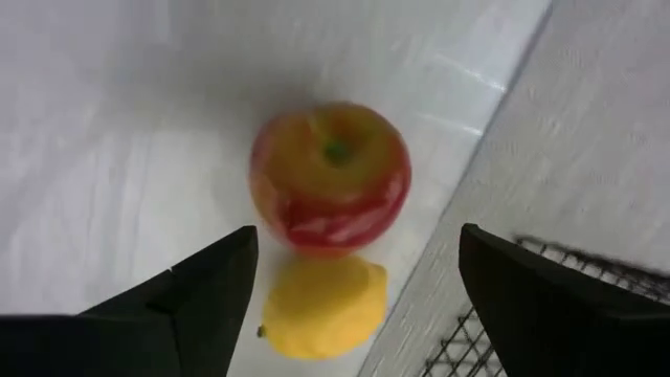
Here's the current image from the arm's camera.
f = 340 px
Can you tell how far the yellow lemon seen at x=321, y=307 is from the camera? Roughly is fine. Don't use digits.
sixteen centimetres
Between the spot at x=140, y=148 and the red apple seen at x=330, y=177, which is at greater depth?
the spot at x=140, y=148
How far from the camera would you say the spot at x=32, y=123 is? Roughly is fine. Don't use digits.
thirteen centimetres
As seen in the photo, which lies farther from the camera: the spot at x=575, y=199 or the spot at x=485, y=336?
the spot at x=485, y=336
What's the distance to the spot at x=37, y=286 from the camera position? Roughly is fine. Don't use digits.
fifteen centimetres
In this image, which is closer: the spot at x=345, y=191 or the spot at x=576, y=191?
the spot at x=345, y=191
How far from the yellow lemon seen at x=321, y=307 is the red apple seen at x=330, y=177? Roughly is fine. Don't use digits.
eight centimetres
